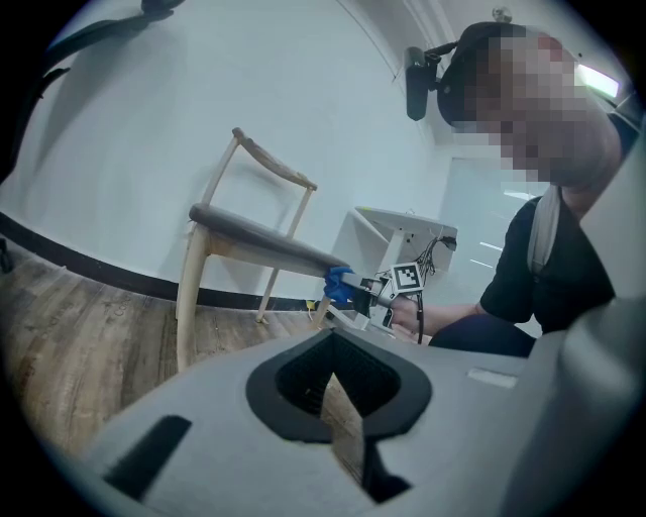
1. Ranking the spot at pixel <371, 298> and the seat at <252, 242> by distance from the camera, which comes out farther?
Farther: the spot at pixel <371, 298>
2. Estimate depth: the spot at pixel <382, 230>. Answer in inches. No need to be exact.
Roughly 47 in from the viewpoint.
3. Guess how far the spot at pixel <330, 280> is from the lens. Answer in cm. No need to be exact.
About 37 cm.
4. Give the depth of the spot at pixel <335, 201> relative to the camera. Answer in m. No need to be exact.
Depth: 0.88 m.
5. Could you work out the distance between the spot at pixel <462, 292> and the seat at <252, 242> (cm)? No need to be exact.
I get 190 cm.
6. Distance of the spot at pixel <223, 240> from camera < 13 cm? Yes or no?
No
